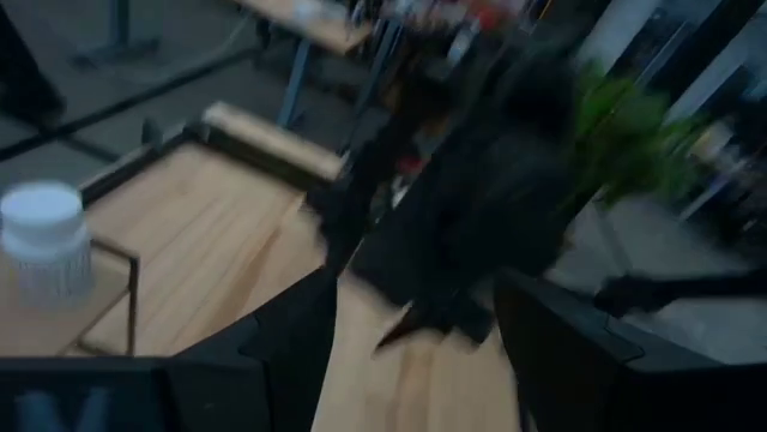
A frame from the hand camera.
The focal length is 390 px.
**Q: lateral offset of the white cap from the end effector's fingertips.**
Left: 25.1 cm.

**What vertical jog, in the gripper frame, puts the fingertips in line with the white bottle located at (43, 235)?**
Down: 4.5 cm.

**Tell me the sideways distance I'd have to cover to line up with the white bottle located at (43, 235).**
Left: 24.6 cm.

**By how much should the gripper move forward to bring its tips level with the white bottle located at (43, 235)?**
14.6 cm.

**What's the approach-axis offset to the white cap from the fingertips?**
15.8 cm.

